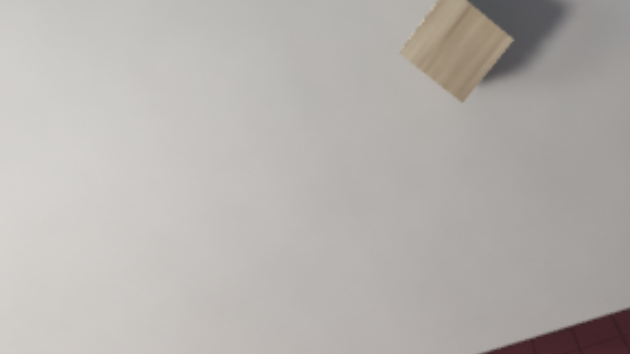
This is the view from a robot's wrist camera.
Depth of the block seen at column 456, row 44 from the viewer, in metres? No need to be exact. Approx. 0.31 m
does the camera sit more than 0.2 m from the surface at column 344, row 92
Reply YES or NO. YES
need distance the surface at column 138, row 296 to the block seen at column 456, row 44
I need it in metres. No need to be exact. Approx. 0.23 m
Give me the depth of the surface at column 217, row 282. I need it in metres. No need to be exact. Approx. 0.40 m
